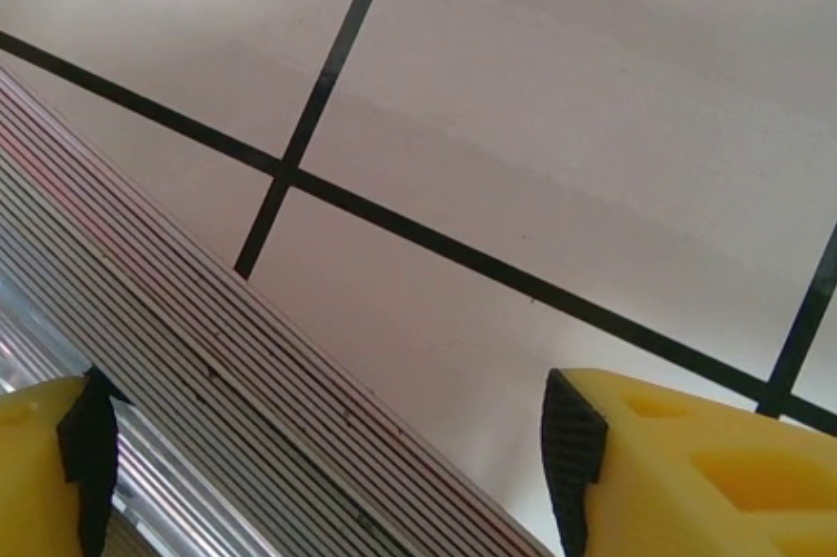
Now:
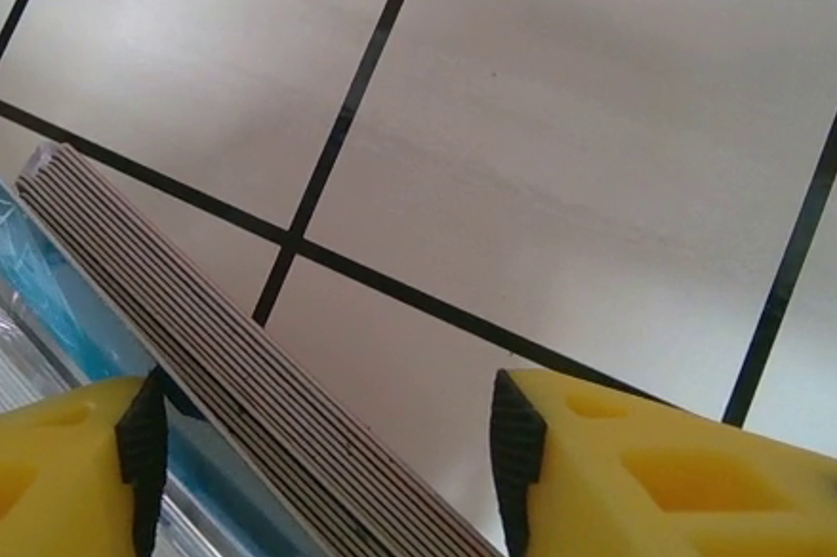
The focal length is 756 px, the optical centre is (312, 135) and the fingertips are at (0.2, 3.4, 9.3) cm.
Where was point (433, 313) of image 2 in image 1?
[445, 254]
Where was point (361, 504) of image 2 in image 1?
[363, 486]
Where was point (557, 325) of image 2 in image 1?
[583, 269]
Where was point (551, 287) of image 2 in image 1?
[573, 229]
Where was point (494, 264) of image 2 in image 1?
[508, 203]
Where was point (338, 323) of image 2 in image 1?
[337, 263]
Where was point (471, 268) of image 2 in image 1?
[488, 204]
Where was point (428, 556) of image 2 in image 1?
[448, 548]
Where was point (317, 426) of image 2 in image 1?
[309, 393]
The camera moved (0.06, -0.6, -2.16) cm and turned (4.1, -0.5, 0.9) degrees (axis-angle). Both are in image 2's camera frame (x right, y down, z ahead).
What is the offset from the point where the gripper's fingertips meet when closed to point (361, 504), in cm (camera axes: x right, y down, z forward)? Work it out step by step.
Same point in image 1: (363, 486)
Lens distortion: small
Without the rotation = (363, 486) rotated by (-4.1, 0.5, -0.9) degrees = (378, 553)
Parallax in y = 553 − 504 = 49 px
Pixels from centre = 553 − 135 = 418 px
Depth = (focal length × move down − pixels from centre × move ahead) ÷ parallax = (756 × (-0.6) − 418 × (-2.16)) ÷ 49 = (-453.6 − (-902.88)) ÷ 49 = 449.28 ÷ 49 = 9.2 cm
Right of the camera = (x − centre x) × depth ÷ focal length = (361 − 312) × 9.2 ÷ 756 = 0.6 cm
Down from the camera = (y − centre y) × depth ÷ focal length = (504 − 135) × 9.2 ÷ 756 = 4.5 cm
Offset = (right, down, depth) − fingertips = (0.6, 4.5, 9.2) − (0.2, 3.4, 9.3) = (0.4, 1.1, -0.1) cm
Between the fingers? yes
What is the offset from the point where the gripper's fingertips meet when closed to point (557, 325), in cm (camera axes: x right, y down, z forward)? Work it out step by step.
Same point in image 1: (583, 269)
Lens distortion: small
Without the rotation = (583, 269) rotated by (-4.1, 0.5, -0.9) degrees = (597, 322)
Parallax in x = 597 − 557 = 40 px
Pixels from centre = 597 − 312 = 285 px
Depth = (focal length × move right − pixels from centre × move ahead) ÷ parallax = (756 × 0.06 − 285 × (-2.16)) ÷ 40 = (45.36 − (-615.6)) ÷ 40 = 660.96 ÷ 40 = 16.5 cm
Right of the camera = (x − centre x) × depth ÷ focal length = (557 − 312) × 16.5 ÷ 756 = 5.3 cm
Down from the camera = (y − centre y) × depth ÷ focal length = (325 − 135) × 16.5 ÷ 756 = 4.1 cm
Offset = (right, down, depth) − fingertips = (5.3, 4.1, 16.5) − (0.2, 3.4, 9.3) = (5.1, 0.7, 7.2) cm
Between the fingers? no
